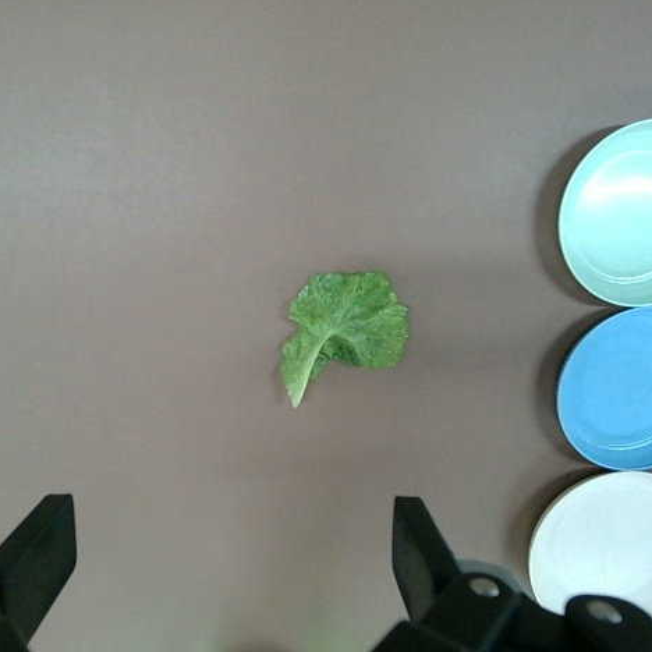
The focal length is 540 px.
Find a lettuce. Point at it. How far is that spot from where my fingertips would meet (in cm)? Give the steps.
Where the fingertips would meet: at (233, 527), depth ≈ 16.4 cm
Lettuce: at (351, 318), depth ≈ 59.3 cm
Forward = object depth - fingertip depth = 59.3 - 16.4 = 42.9 cm
Right of the fingertips ≈ 10.2 cm
Down from the fingertips ≈ -6.8 cm
Distance = √(forward² + right² + down²) = √(42.9² + 10.2² + (-6.8)²) = 44.6 cm
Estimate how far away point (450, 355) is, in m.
0.625
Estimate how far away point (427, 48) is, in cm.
55.8
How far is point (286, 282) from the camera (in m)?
0.601
